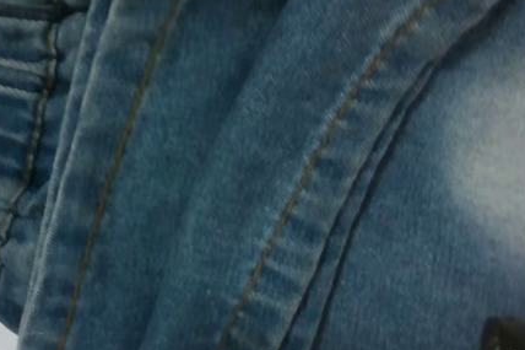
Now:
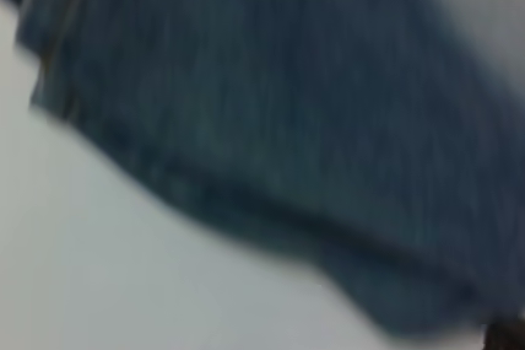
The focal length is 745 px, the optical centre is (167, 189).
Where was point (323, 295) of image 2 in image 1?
out of view
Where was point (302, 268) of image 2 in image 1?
out of view
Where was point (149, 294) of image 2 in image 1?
out of view
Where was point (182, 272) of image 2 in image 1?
out of view
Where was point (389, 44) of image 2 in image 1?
[412, 298]
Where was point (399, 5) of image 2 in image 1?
[416, 248]
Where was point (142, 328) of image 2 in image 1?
out of view
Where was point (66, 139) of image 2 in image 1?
out of view
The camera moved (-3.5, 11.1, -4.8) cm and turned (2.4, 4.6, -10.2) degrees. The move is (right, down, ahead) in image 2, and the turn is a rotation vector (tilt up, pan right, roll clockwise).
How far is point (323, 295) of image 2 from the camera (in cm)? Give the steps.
In image 1: out of view, so can't triangulate
Estimated depth ≈ 33.3 cm
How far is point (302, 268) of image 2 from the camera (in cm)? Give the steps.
In image 1: out of view, so can't triangulate
Estimated depth ≈ 33.1 cm
